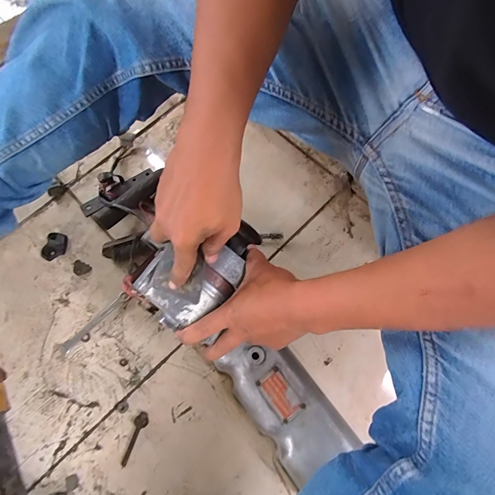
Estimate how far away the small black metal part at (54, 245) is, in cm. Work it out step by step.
Edge pixels: (52, 232), (52, 260)
Actual size across the view: about 5.4 cm
Apparent size = 260 - 232 = 28 px
Focal length: about 330 px
Distance from the camera = focal length * actual size / apparent size = 330 * 5.4 / 28 = 63.6 cm
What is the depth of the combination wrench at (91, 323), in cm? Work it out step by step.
Edge pixels: (60, 352), (126, 294)
Actual size across the view: about 15.6 cm
Apparent size = sqrt((126 - 60)^2 + (352 - 294)^2) = 88 px
Distance from the camera = focal length * actual size / apparent size = 330 * 15.6 / 88 = 58.5 cm
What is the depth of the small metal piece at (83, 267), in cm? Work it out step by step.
Edge pixels: (72, 268), (92, 268)
Actual size across the view: about 3.7 cm
Apparent size = 92 - 72 = 20 px
Distance from the camera = focal length * actual size / apparent size = 330 * 3.7 / 20 = 61.0 cm
